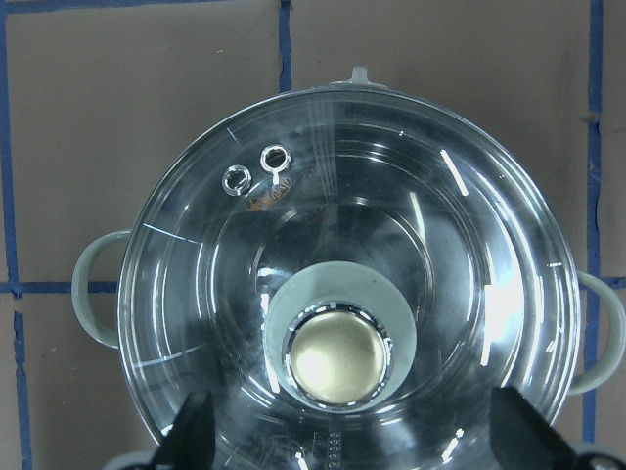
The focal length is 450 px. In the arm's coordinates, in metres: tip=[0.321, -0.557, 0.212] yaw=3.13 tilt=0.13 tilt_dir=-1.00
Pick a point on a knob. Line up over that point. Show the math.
Knob: at (340, 360)
Where the gripper would land: (348, 382)
Offset right in the picture ≈ -0.003 m
Offset up in the picture ≈ 0.008 m
Picture right, in the arm's axes = (cos(yaw), sin(yaw)) = (cos(3.13), sin(3.13)) = (-1.000, 0.012)
Picture up, in the arm's axes = (-sin(yaw), cos(yaw)) = (-0.012, -1.000)
Move = offset right · picture right + offset up · picture up = -0.003 · (-1.000, 0.012) + 0.008 · (-0.012, -1.000) = (0.003, -0.008) m
Goal = tip + move = (0.321, -0.557) + (0.003, -0.008) = (0.324, -0.565) m
Length of the move = √(0.003² + (-0.008)²) = 0.009 m
Lined up before moving (within 0.02 m)? 0.009 < 0.02, so yes
